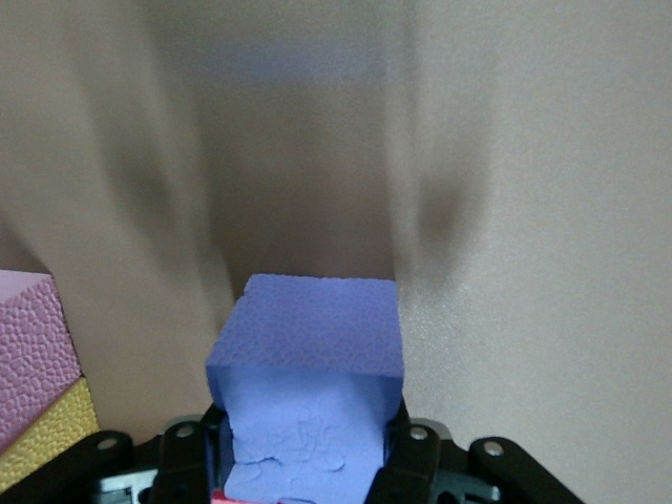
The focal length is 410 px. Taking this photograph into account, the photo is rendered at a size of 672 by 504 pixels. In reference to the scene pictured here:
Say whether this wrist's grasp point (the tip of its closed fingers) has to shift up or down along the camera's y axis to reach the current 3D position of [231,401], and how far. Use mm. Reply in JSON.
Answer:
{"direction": "up", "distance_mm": 19}

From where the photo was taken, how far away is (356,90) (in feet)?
0.452

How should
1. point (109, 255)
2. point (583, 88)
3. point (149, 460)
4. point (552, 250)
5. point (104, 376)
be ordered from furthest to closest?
1. point (104, 376)
2. point (109, 255)
3. point (552, 250)
4. point (583, 88)
5. point (149, 460)

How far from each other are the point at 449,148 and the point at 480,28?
0.123ft

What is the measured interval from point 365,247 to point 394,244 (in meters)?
0.011

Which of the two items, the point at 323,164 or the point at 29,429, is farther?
the point at 29,429

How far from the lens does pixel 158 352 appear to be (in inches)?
7.63

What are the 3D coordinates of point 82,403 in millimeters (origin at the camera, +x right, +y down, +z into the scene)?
(-131, 75, 206)

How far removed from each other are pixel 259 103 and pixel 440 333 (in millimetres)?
116

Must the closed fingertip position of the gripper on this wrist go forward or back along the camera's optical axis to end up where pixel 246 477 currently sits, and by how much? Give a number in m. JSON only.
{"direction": "back", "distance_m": 0.031}

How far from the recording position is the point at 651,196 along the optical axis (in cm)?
14.1

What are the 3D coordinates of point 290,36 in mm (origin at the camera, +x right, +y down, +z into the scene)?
(-16, -72, 133)

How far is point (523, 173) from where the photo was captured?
0.143 metres

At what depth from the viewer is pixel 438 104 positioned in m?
0.137

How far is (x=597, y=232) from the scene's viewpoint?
149 mm

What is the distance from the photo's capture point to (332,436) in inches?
4.86

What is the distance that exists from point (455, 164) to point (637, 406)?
138 millimetres

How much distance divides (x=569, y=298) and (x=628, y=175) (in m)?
0.050

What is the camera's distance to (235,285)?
17.4 centimetres

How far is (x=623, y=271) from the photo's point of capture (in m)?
0.154

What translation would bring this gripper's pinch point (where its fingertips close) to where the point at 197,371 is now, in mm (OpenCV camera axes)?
(-58, -7, 32)

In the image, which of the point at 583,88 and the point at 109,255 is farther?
the point at 109,255

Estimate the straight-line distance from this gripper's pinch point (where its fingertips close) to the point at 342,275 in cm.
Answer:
5.6

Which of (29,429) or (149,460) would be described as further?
(29,429)

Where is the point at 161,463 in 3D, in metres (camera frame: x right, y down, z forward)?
(-0.043, 0.050, 0.097)

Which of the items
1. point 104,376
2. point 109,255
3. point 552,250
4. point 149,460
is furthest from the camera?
point 104,376

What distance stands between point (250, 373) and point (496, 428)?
13.4 cm
